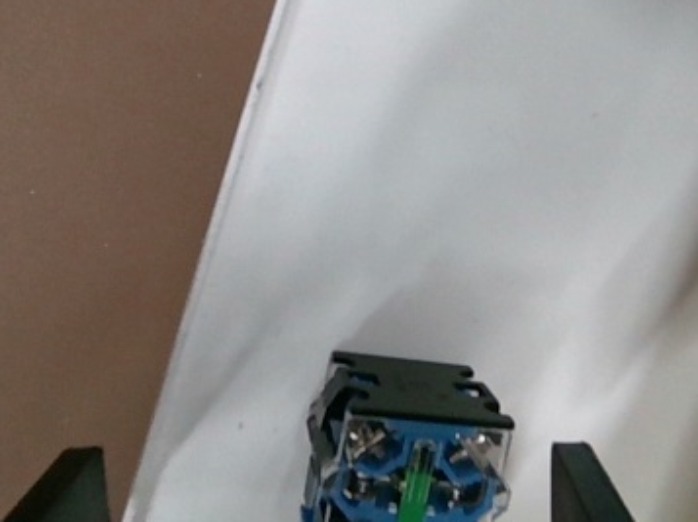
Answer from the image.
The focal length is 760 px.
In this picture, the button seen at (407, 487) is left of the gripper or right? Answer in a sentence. To center on the button seen at (407, 487), the arm must translate right.
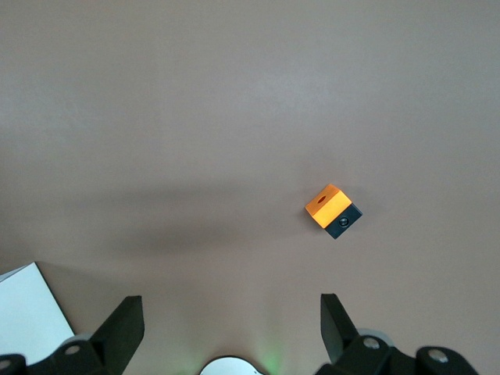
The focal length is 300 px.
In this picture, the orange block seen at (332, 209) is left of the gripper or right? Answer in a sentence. To center on the orange block seen at (332, 209), the arm must translate right.
